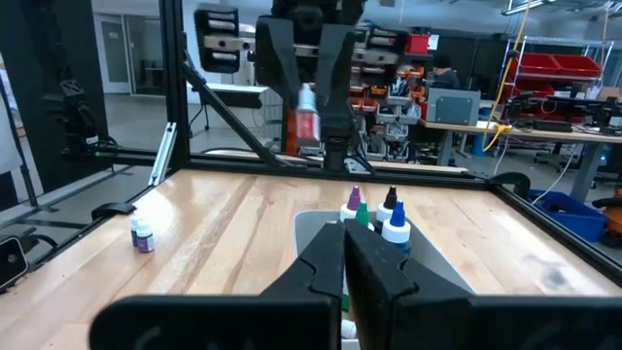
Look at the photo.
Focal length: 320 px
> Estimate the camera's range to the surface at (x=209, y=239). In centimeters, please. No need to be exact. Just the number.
45
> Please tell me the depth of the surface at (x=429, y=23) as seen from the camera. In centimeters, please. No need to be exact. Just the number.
429
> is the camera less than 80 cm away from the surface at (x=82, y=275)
yes
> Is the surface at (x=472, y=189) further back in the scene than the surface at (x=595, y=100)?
no
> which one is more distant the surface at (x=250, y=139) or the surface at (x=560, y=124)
surface at (x=560, y=124)
